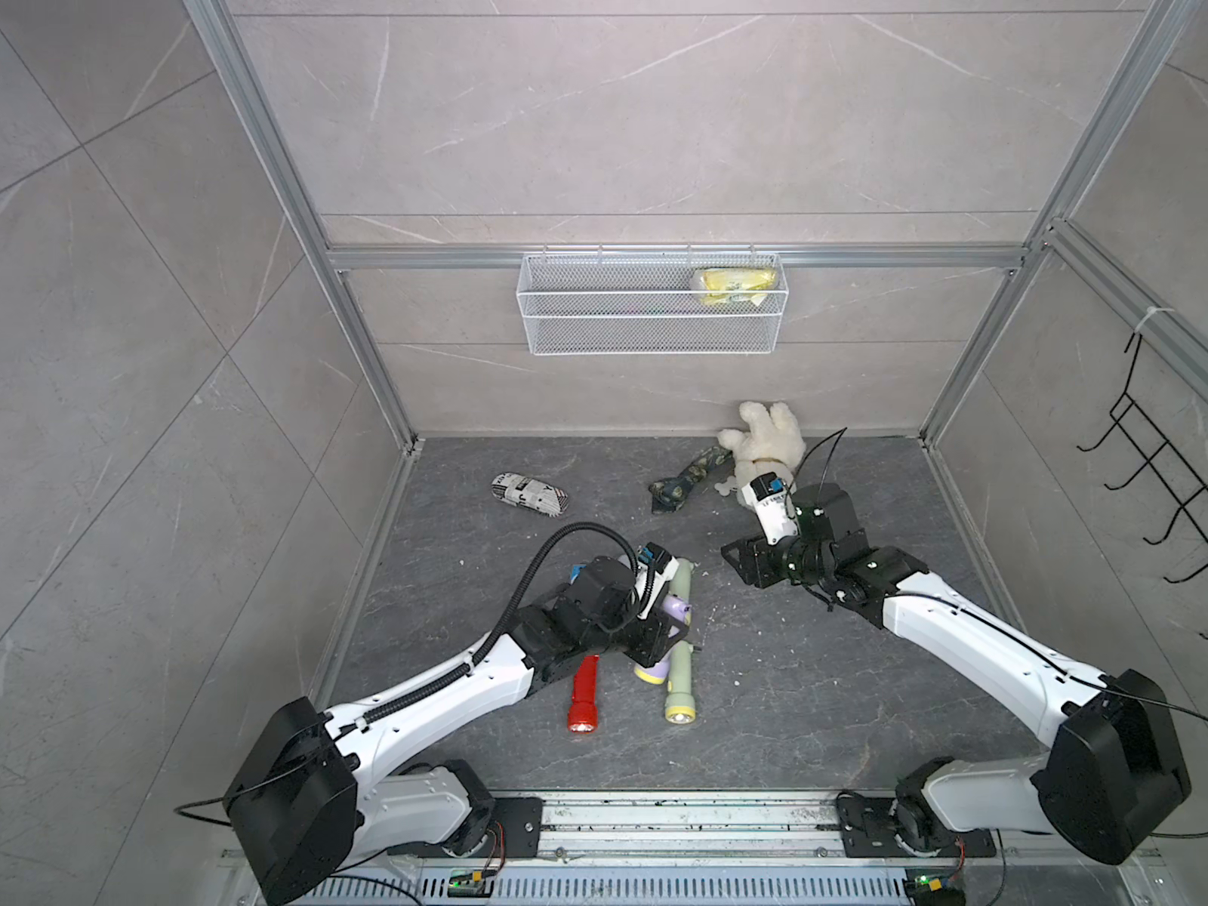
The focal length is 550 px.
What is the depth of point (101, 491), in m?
0.571
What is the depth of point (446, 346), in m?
1.091
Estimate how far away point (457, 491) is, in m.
1.142
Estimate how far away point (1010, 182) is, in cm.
86.0
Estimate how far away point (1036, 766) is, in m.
0.511
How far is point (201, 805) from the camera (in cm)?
38.9
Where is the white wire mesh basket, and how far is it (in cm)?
(690, 305), 91.3 cm
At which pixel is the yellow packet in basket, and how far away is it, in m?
(725, 285), 0.863 m
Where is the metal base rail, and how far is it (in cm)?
(601, 849), 74.4 cm
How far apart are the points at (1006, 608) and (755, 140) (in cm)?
92.0
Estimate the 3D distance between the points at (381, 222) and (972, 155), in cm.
93.3
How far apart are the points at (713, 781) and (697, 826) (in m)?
0.060
